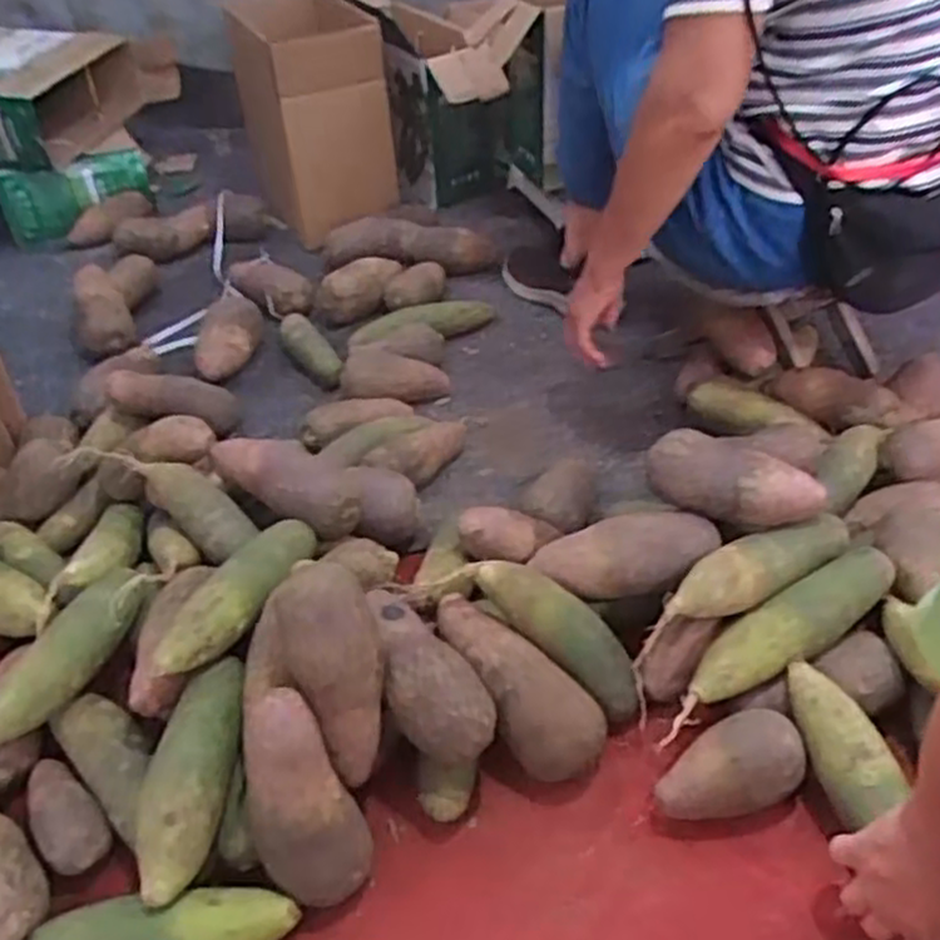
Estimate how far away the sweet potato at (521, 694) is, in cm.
73.4
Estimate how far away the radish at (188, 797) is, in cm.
68.1
